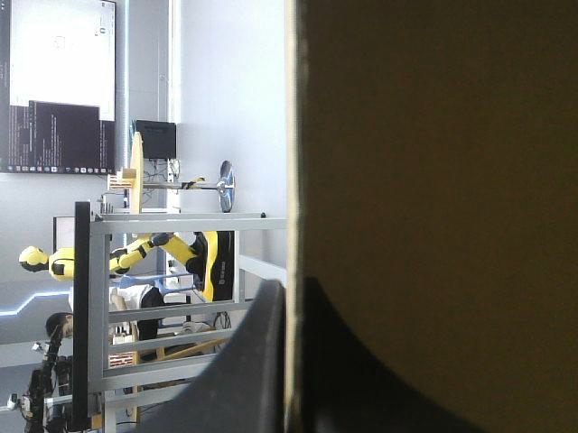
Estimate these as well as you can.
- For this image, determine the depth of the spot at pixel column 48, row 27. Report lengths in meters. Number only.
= 5.76
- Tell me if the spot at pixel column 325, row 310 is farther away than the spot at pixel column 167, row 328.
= No
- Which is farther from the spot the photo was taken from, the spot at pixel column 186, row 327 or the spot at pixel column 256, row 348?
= spot at pixel column 186, row 327
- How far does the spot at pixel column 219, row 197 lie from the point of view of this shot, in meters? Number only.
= 4.03
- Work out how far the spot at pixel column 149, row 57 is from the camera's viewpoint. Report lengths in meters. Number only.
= 6.04
